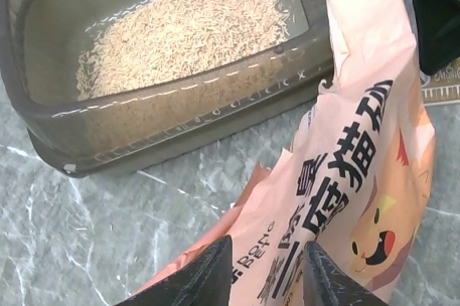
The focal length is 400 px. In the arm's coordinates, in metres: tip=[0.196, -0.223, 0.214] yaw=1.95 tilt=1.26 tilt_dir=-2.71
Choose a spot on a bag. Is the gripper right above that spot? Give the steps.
Bag: pixel (348, 189)
Spot straight below the gripper: (281, 264)
Error right in the image ≈ 0.031 m
Error up in the image ≈ 0.034 m
Image right, in the arm's axes = (cos(yaw), sin(yaw)) = (cos(1.95), sin(1.95)) = (-0.370, 0.929)
Image up, in the arm's axes = (-sin(yaw), cos(yaw)) = (-0.929, -0.370)
Move = error right × image right + error up × image up = 0.031 × (-0.370, 0.929) + 0.034 × (-0.929, -0.370) = (-0.043, 0.016) m
New position = tip + move = (0.196, -0.223) + (-0.043, 0.016) = (0.153, -0.207) m
Length of the move = √((-0.043)² + 0.016²) = 0.046 m
Lined up (within 0.02 m)? 0.046 ≥ 0.02, so no
